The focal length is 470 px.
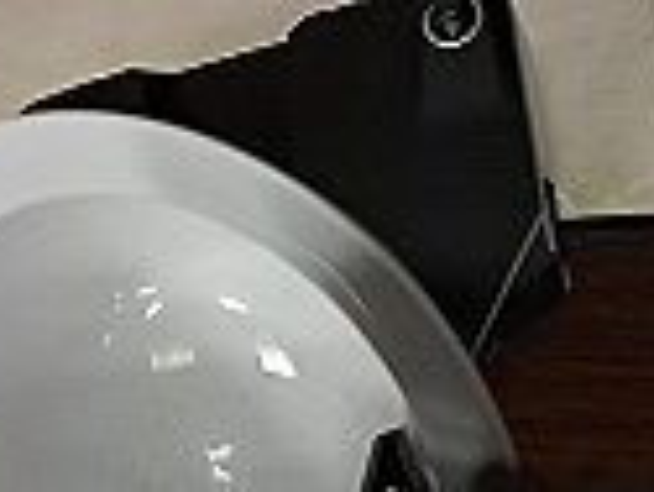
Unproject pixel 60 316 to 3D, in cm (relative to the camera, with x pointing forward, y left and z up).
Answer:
(17.2, 9.2, -2.5)

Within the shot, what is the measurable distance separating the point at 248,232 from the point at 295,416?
64 millimetres

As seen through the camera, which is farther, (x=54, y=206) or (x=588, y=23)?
(x=588, y=23)

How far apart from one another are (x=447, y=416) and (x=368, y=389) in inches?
1.06

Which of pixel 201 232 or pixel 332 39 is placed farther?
pixel 332 39

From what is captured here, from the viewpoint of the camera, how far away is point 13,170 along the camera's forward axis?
14.8 cm

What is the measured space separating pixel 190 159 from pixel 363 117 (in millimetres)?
335

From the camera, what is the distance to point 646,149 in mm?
593

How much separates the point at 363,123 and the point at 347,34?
0.097 meters

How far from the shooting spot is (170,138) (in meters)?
0.133

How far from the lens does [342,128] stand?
17.72 inches

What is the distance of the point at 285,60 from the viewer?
540mm

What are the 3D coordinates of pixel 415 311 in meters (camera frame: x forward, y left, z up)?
(0.122, -0.023, -0.017)

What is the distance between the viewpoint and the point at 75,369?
0.562 ft

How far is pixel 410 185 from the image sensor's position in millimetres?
415

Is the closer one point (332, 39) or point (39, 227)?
point (39, 227)

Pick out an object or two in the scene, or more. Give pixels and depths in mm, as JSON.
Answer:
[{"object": "white bowl", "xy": [170, 327], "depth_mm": 169}]

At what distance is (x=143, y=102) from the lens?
57.3 cm
